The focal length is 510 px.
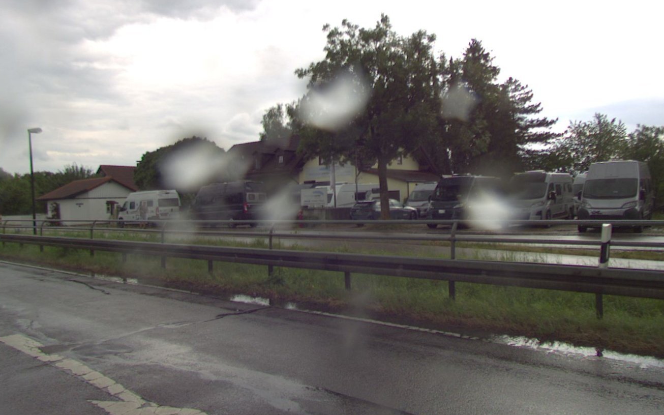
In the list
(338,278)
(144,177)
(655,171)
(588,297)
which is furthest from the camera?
(144,177)

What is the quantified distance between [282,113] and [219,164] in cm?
3663

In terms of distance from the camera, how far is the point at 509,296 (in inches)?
310

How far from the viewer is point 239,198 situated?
105 ft

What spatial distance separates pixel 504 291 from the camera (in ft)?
26.8

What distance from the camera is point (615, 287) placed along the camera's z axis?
607cm

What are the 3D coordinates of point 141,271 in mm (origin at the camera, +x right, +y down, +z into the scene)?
(-4712, 1535, 12328)

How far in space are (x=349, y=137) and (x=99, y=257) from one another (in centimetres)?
1511

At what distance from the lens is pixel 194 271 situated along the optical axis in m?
11.5

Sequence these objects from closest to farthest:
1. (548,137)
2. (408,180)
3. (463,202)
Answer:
(463,202) → (408,180) → (548,137)

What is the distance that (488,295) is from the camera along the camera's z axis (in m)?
8.03

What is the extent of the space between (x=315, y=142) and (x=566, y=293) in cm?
2029

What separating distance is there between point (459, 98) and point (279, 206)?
591 inches

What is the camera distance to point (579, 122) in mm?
59985

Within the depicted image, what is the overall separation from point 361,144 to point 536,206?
8.81m

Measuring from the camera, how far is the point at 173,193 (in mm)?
36483

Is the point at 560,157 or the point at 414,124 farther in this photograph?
the point at 560,157

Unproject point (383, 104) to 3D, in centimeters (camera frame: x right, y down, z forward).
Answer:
(229, -451, 2286)

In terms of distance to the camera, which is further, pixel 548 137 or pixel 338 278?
pixel 548 137

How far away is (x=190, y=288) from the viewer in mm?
10399

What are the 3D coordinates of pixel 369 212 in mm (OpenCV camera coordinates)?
(2021, 267, 27905)

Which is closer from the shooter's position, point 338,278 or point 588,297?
point 588,297

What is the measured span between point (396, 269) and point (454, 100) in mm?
16450
